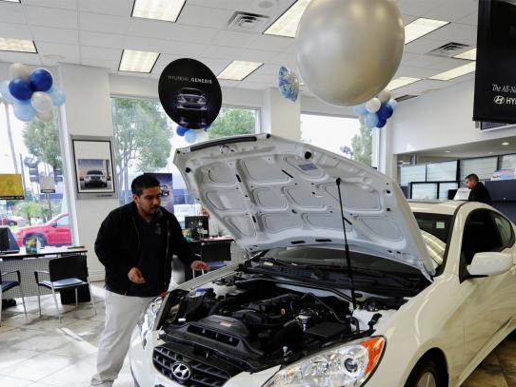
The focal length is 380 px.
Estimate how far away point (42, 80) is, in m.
4.852
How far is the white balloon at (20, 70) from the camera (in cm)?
477.0
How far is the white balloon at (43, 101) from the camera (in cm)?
491.8
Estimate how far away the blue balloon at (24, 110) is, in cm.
495.3
